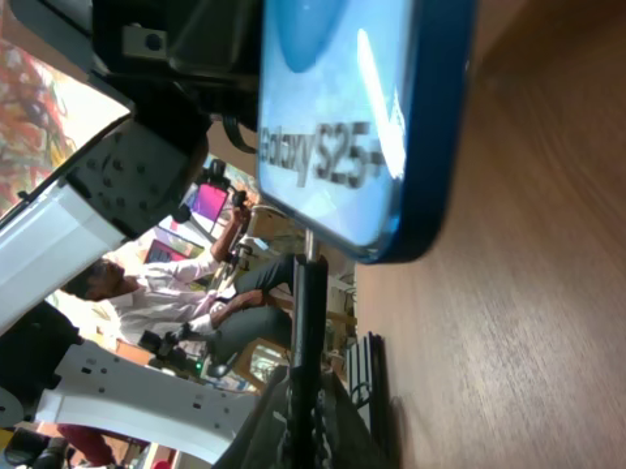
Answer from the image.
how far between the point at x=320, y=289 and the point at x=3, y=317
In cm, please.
32.4 centimeters

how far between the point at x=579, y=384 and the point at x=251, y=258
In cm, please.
187.4 centimeters

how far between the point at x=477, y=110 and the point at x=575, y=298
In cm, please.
38.2 centimeters

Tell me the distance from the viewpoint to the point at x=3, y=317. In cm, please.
31.0 centimeters

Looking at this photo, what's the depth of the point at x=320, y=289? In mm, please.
88 millimeters

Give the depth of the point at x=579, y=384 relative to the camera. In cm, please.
32.0 centimeters

